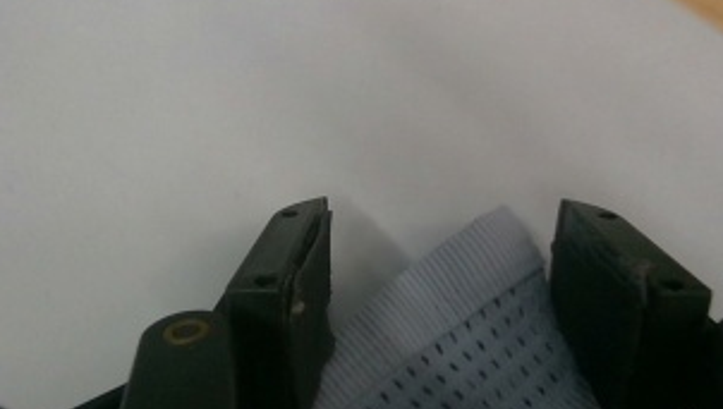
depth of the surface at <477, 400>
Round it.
~8 cm

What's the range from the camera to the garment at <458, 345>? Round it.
~9 cm

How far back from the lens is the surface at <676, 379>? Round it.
~7 cm

